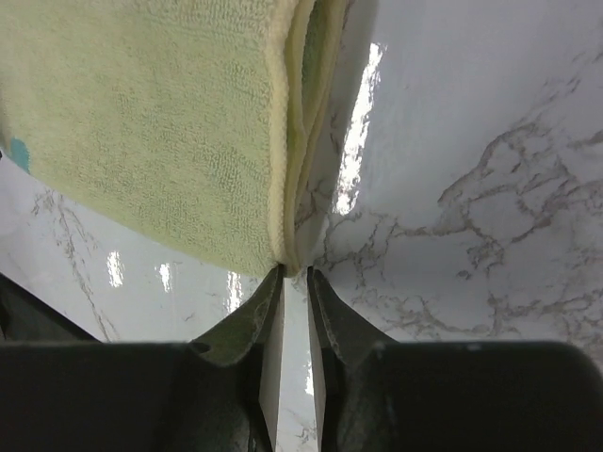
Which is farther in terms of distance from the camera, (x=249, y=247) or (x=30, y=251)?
(x=30, y=251)

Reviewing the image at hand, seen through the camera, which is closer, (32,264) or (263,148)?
(263,148)

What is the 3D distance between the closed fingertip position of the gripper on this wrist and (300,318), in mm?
27

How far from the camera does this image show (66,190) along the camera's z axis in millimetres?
216

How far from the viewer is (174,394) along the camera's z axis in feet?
0.111

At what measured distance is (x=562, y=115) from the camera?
93 millimetres

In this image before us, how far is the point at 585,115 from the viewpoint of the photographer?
90 mm

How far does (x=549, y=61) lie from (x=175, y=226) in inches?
6.00

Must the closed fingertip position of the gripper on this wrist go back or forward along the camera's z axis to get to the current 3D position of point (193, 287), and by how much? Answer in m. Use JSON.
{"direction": "forward", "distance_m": 0.049}

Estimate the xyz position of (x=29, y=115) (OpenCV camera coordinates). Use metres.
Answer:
(-0.155, -0.064, 0.209)

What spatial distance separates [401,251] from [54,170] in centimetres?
20.5

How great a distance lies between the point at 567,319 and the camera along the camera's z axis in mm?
110

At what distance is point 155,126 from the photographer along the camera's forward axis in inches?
6.16

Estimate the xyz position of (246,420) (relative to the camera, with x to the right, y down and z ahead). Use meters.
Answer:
(-0.009, 0.032, 0.061)

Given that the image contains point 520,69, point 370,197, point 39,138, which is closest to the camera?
point 520,69

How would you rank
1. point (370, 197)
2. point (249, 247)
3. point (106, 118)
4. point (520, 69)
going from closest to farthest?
point (520, 69)
point (370, 197)
point (249, 247)
point (106, 118)

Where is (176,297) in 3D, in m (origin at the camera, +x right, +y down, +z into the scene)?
(-0.070, 0.040, 0.209)

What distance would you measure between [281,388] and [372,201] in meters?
0.119

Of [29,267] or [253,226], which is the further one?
[29,267]

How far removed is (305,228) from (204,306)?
8.6 cm

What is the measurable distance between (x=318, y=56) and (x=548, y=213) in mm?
81

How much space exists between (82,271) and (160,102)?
0.166 meters

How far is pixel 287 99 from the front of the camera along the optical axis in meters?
0.113

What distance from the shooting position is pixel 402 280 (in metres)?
0.133

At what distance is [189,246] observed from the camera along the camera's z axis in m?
0.174

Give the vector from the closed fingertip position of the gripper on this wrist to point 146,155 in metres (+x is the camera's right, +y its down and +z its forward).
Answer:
(-0.068, -0.053, 0.018)

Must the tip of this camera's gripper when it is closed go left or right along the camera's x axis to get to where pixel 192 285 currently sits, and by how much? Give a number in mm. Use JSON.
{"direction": "left", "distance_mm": 56}
